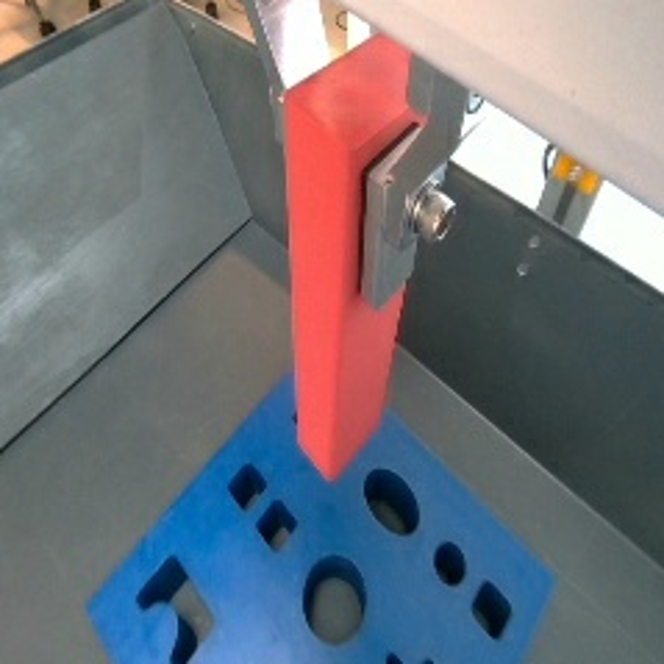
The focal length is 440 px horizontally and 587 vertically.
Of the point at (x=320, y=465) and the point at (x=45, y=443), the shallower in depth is the point at (x=320, y=465).
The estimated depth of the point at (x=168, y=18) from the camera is 48 centimeters.
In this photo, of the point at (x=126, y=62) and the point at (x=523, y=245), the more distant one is the point at (x=126, y=62).
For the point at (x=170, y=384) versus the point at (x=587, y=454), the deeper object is the point at (x=170, y=384).
